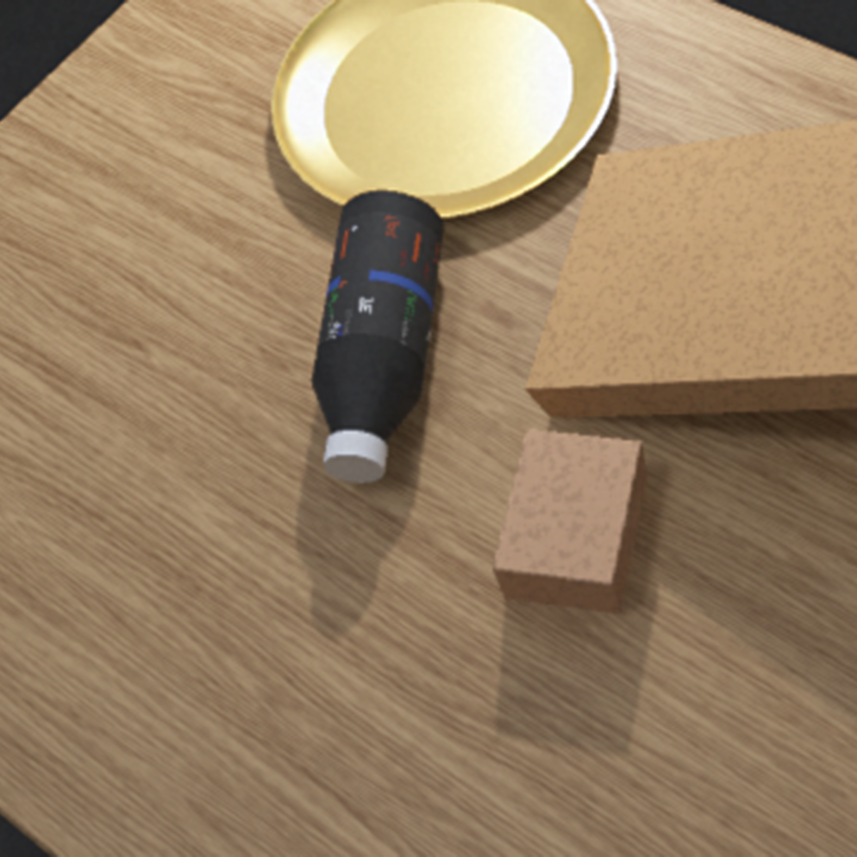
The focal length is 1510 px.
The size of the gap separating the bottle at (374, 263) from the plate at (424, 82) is 12 mm.
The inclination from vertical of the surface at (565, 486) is 90 degrees.
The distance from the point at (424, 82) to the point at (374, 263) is 181 mm.
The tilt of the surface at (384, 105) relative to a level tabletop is 0 degrees.
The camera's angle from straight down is 33 degrees.
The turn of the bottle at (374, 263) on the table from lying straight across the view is 83 degrees.
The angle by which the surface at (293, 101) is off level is 26 degrees.
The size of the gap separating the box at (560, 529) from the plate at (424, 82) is 157 mm.
